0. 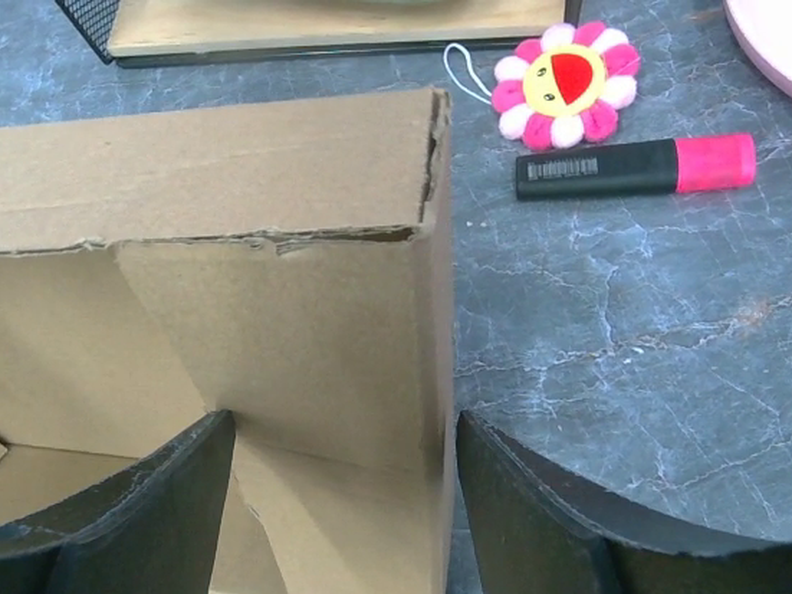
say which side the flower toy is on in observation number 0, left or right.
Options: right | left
right
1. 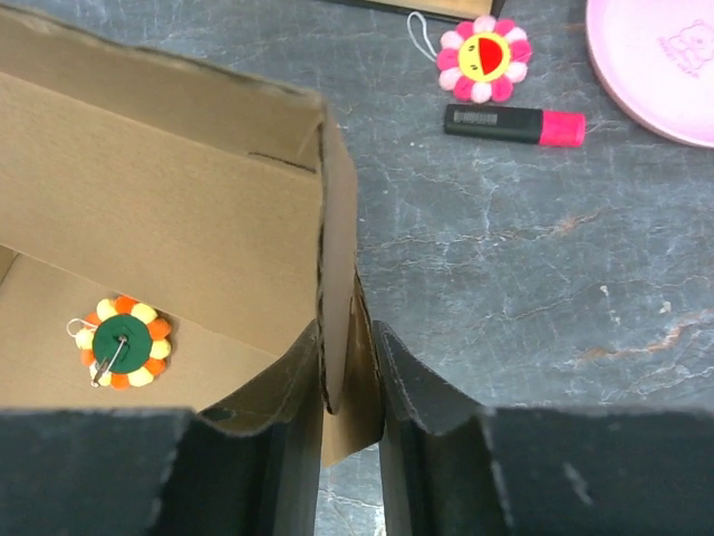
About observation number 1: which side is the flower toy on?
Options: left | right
left
